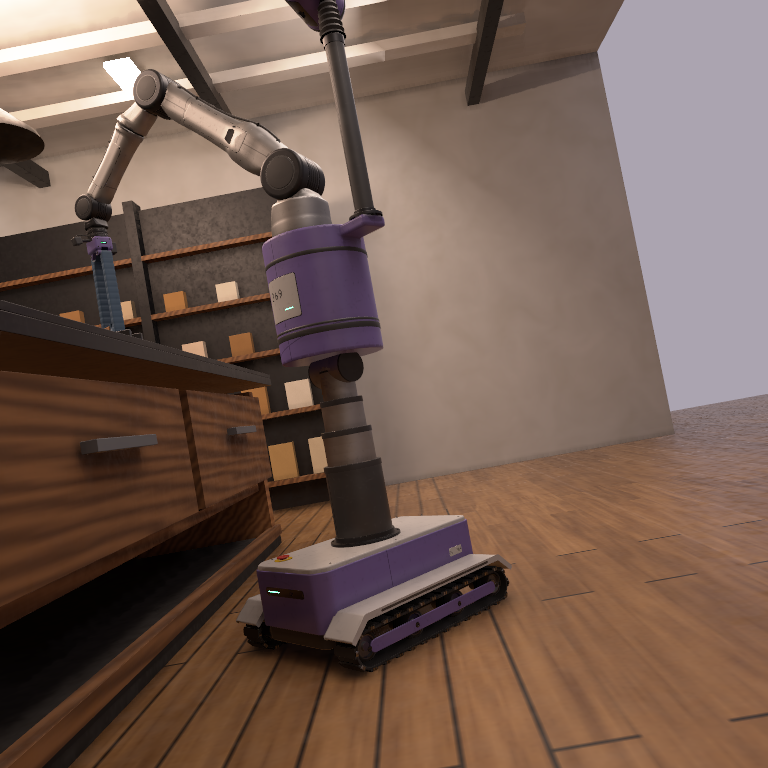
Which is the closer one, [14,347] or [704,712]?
[704,712]

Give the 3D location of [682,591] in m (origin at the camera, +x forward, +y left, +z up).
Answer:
(1.674, -0.747, -0.519)

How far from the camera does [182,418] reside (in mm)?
2254

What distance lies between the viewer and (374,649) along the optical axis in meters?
1.54

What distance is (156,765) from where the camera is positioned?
124.8cm

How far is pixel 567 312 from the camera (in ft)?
18.11

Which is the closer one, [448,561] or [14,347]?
[14,347]

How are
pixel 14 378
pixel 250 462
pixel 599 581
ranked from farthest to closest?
pixel 250 462 > pixel 599 581 > pixel 14 378

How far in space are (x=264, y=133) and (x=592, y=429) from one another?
13.972 ft

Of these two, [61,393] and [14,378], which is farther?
[61,393]

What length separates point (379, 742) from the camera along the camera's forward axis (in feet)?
3.87

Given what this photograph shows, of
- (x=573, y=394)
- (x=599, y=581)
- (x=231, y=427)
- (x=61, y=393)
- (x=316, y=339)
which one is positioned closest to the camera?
(x=61, y=393)

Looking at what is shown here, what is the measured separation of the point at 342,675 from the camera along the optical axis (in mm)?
1527

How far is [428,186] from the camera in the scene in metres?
5.60

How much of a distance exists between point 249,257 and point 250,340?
0.65 m

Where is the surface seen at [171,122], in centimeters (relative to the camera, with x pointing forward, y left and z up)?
(549.9, 174.6, 214.8)

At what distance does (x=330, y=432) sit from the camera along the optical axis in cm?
182.6

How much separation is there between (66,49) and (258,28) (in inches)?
47.52

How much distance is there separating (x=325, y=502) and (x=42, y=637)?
301.1cm

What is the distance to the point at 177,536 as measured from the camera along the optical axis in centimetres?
350.9

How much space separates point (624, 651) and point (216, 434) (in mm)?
1728

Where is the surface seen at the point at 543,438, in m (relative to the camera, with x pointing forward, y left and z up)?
(5.482, -1.306, -0.446)

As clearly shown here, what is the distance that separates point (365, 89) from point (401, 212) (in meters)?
1.05
